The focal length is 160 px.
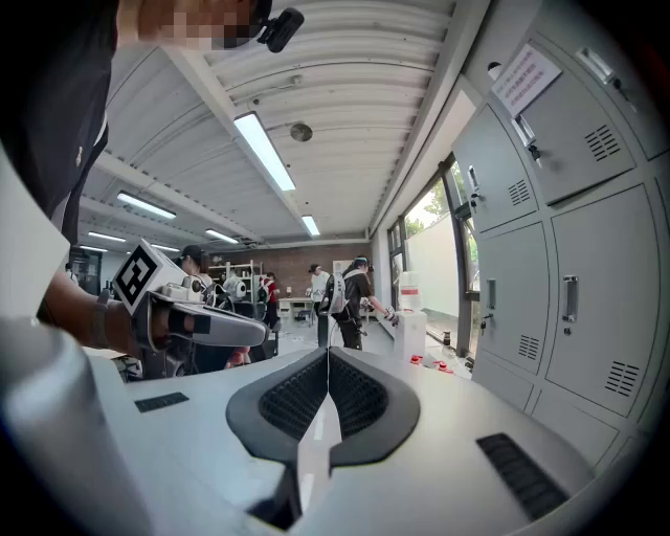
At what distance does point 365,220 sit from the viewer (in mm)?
4107

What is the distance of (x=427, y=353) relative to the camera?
1561 millimetres

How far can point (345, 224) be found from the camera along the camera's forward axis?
14.284 feet

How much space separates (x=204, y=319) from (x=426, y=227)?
9.059 feet

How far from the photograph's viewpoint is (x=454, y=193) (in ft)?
4.56

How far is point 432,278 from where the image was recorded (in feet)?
6.95

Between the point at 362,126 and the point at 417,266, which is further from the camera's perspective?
the point at 417,266

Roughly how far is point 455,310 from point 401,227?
6.846ft

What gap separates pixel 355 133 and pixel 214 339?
2150 millimetres

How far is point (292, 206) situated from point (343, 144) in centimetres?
155.5

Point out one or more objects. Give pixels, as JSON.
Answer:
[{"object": "lockers", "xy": [566, 272]}]

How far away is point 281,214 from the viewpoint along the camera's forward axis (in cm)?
341.2

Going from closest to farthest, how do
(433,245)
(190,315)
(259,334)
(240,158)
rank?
(190,315) < (259,334) < (240,158) < (433,245)

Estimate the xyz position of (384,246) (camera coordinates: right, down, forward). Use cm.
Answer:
(142.5, -62.7, 408.9)

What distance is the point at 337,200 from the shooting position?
10.037 ft

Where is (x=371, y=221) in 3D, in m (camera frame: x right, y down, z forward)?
(1.085, -1.335, 4.165)

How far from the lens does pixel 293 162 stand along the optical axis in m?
1.93

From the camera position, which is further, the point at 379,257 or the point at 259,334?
the point at 379,257
